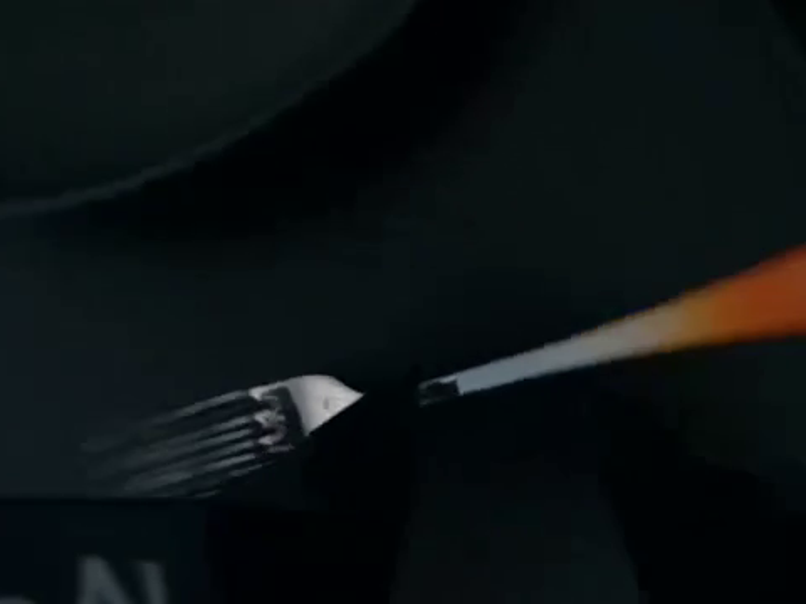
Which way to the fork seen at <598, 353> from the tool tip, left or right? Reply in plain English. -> With respect to the fingers, the fork seen at <598, 353> is located on the right.
